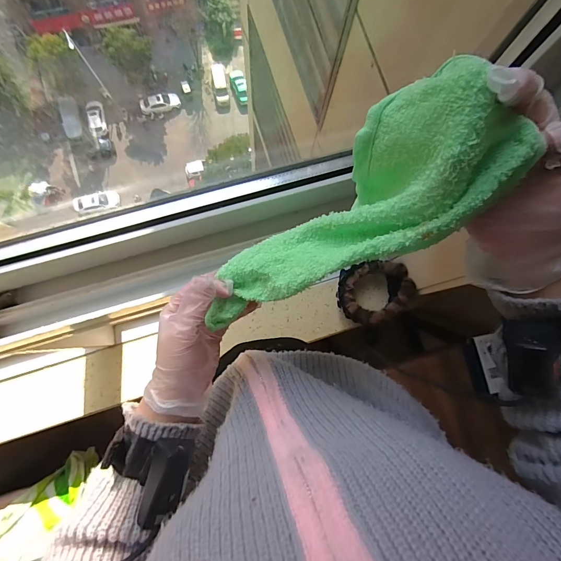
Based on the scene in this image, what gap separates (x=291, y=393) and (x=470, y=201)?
0.257 metres

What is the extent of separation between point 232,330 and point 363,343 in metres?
0.803

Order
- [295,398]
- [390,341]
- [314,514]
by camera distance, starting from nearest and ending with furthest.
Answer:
[314,514] < [295,398] < [390,341]

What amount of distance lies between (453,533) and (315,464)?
0.286 ft

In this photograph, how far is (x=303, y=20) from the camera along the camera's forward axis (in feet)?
4.793

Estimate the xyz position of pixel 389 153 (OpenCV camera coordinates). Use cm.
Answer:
(7.5, -8.8, 22.9)

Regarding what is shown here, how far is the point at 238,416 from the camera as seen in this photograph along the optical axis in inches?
13.44

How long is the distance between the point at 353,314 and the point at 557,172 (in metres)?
0.559

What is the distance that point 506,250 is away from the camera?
242 mm

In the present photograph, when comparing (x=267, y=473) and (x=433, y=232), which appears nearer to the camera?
(x=433, y=232)

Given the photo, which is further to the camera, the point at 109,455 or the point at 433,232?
the point at 109,455

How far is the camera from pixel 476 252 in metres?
0.259

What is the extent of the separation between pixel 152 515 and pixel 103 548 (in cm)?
6.0

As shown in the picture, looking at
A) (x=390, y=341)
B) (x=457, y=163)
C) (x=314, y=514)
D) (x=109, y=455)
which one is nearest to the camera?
(x=457, y=163)

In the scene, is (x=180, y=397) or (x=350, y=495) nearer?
(x=350, y=495)

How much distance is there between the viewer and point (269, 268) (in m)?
0.289

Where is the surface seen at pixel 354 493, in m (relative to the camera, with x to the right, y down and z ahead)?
(0.047, 0.135, 0.210)

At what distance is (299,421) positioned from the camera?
32.5 cm

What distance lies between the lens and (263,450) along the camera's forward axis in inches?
11.46

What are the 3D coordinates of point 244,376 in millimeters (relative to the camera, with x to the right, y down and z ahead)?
(-42, 111, 387)

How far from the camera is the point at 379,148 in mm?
234

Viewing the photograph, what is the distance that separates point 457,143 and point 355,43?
114.2 centimetres

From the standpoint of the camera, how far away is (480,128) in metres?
0.177
